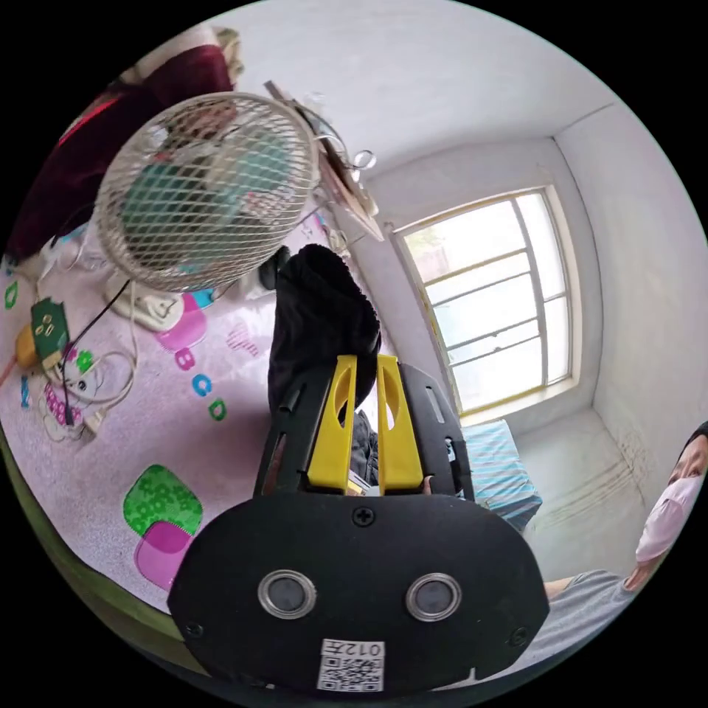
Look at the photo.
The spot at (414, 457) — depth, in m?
0.067 meters

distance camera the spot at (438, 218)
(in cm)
160.0 centimeters

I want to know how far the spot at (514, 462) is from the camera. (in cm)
149.1 centimeters

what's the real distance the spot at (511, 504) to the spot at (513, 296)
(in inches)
79.0 inches

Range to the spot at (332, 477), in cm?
6.2 centimeters

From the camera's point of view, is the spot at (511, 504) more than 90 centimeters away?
yes

